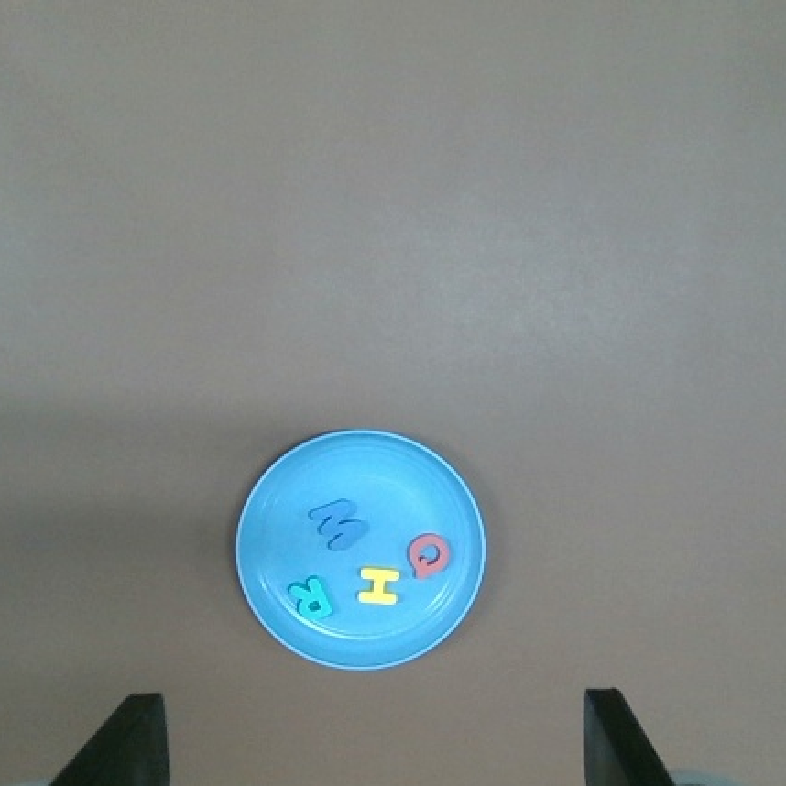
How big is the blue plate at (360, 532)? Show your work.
Physical span ≈ 19.6 cm
Opposite edges: (237, 550), (484, 550)
Span in the image = 484 − 237 = 247 px
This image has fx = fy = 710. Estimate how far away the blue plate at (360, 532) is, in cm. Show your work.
Depth = focal length × physical span / span in the image = 710 × 19.6 / 247 = 56.3 cm
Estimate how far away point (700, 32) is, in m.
0.550
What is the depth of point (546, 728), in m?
0.617
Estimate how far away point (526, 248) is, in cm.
56.3
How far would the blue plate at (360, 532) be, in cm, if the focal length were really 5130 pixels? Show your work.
Depth = focal length × physical span / span in the image = 5130 × 19.6 / 247 = 407.1 cm
